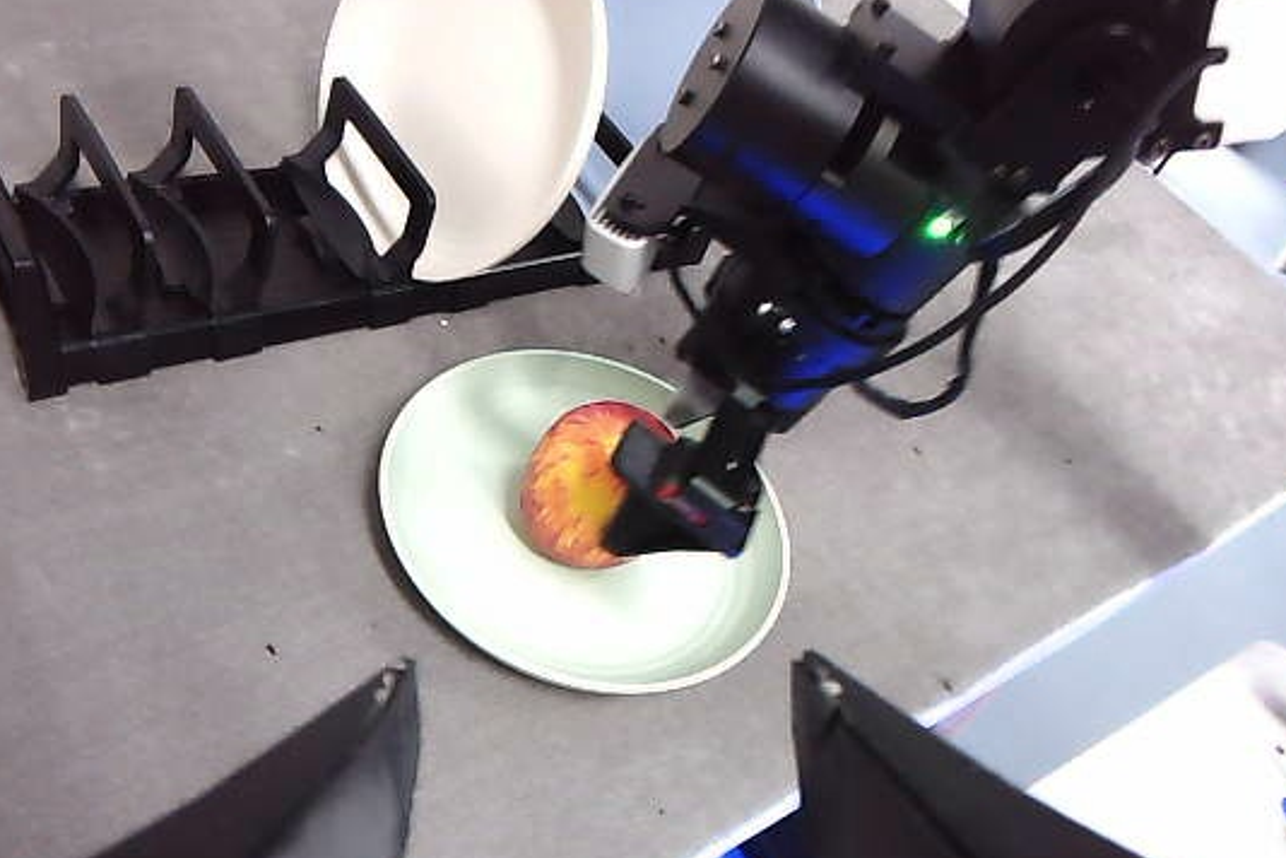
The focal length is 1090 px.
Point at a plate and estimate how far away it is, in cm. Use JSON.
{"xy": [651, 625], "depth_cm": 50.1}
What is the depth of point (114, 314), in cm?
50.4
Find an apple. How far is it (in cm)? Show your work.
Location: (571, 488)
Edges: (556, 561), (621, 403)
Span in pixels = √((621 − 556)² + (561 − 403)²) = 171 px
Real span ≈ 7.7 cm
Depth = focal length × real span ÷ span in pixels = 1090 × 7.7 ÷ 171 = 49.1 cm
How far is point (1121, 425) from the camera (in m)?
0.735
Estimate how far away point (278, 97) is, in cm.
67.5
